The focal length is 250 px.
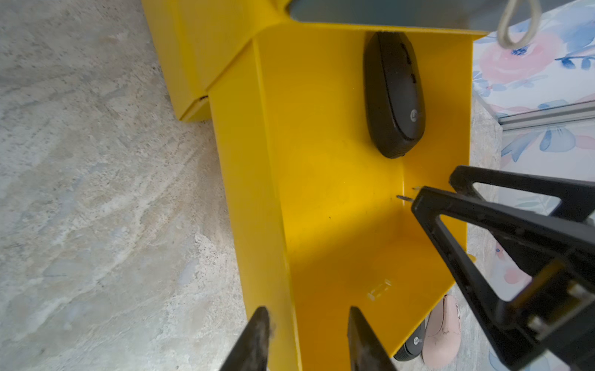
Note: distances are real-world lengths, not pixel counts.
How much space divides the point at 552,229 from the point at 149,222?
22.7 centimetres

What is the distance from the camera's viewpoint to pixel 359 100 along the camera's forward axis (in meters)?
0.20

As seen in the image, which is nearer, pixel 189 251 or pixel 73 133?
pixel 73 133

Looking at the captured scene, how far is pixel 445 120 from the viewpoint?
211mm

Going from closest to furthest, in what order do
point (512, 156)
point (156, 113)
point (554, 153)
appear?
point (156, 113)
point (554, 153)
point (512, 156)

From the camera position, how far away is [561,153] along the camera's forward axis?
1.848 ft

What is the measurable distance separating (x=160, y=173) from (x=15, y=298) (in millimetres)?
98

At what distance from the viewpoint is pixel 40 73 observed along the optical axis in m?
0.15

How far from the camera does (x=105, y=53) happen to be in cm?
16.8

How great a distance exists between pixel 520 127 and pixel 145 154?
84.2 centimetres

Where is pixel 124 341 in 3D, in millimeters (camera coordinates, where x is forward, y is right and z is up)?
(181, -118, -100)

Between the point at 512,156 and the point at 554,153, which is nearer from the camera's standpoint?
the point at 554,153

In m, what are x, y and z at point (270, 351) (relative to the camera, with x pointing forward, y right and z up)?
(0.133, -0.013, -0.080)

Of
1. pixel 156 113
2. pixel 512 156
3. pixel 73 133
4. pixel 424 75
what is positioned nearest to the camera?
pixel 73 133

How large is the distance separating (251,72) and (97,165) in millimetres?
147

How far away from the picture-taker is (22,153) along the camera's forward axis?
15.0 centimetres

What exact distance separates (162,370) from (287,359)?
0.430ft

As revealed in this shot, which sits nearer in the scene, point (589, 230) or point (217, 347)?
point (589, 230)

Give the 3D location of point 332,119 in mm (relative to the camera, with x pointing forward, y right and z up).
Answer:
(183, 27, 46)

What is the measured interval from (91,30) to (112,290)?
6.35 inches

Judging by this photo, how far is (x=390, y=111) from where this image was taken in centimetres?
18.3

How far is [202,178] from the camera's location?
0.671 ft

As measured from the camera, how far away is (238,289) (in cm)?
22.4
